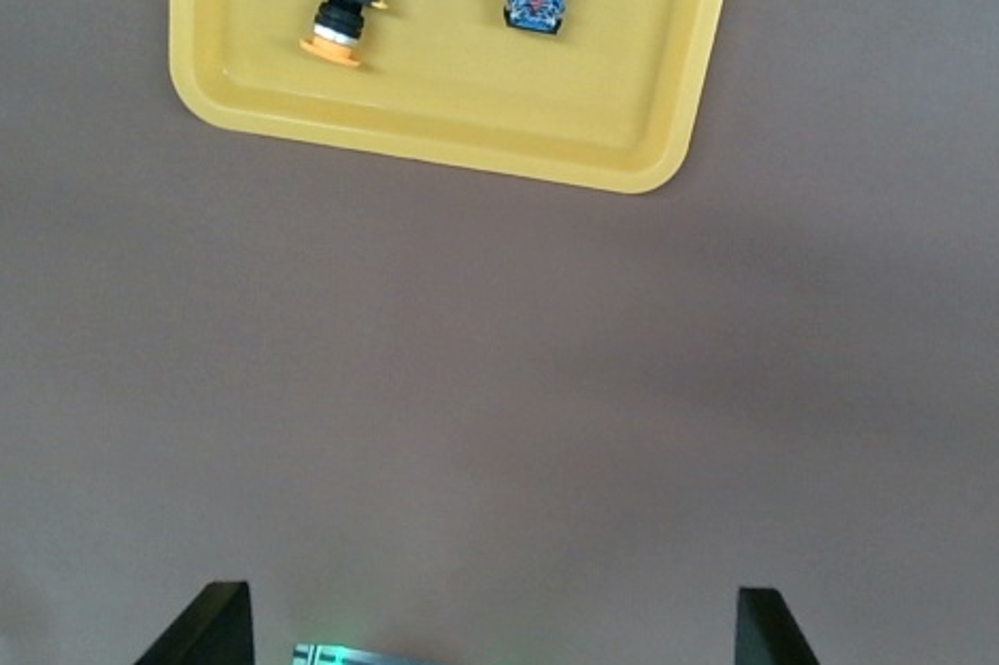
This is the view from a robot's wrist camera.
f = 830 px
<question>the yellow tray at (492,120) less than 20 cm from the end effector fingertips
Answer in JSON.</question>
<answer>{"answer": false}</answer>
